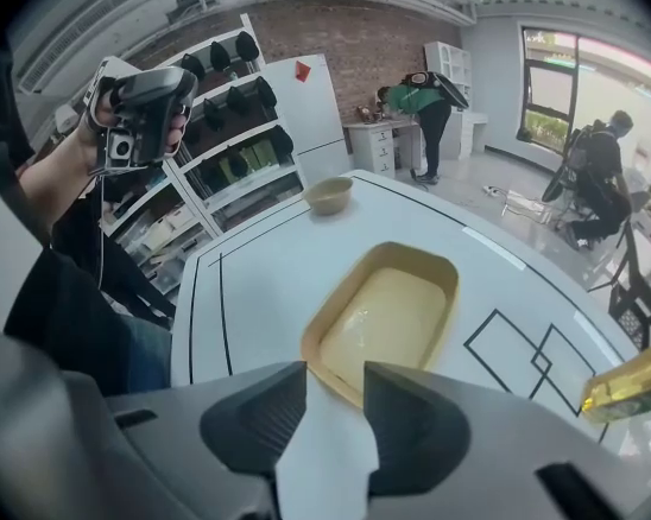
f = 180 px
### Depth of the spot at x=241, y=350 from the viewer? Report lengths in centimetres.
approximately 21.4 centimetres

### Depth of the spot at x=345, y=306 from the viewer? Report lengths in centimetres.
approximately 21.1 centimetres

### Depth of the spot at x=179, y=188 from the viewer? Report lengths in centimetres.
approximately 122.7 centimetres

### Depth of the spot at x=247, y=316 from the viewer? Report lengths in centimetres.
approximately 25.3 centimetres

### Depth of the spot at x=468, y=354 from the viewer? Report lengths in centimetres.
approximately 13.7 centimetres

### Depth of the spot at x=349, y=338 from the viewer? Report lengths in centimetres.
approximately 18.5 centimetres

